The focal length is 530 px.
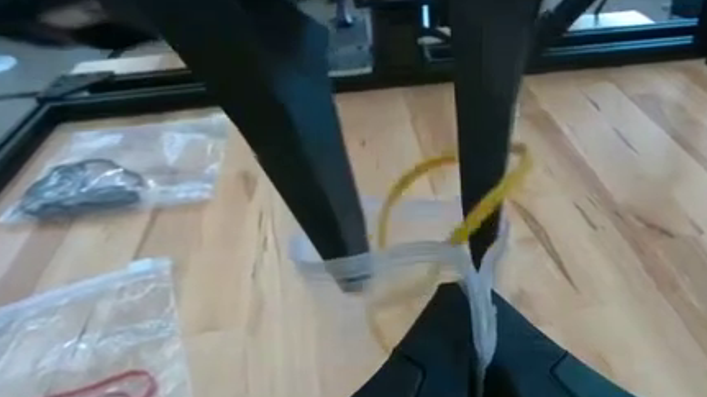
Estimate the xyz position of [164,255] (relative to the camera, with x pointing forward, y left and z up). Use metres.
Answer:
(0.395, 0.132, -0.041)

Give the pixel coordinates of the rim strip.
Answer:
(391,261)

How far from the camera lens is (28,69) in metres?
3.198

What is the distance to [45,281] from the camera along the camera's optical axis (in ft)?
1.267

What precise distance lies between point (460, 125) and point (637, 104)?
0.485 metres

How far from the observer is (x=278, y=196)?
441 mm

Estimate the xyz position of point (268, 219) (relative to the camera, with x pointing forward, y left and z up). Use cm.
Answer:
(41.6, 6.3, -1.6)

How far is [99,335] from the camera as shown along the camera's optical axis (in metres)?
0.336

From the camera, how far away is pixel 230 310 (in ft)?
1.115

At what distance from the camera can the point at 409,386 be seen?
63 millimetres

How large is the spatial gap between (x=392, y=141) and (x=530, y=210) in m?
0.157

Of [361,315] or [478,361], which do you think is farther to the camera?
[361,315]

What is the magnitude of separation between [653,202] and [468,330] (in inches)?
14.25

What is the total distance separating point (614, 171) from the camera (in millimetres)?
414

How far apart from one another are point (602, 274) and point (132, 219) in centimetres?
35.2

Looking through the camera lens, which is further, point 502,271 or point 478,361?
point 502,271

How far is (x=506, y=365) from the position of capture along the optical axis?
0.070 metres

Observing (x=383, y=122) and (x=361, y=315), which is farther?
(x=383, y=122)
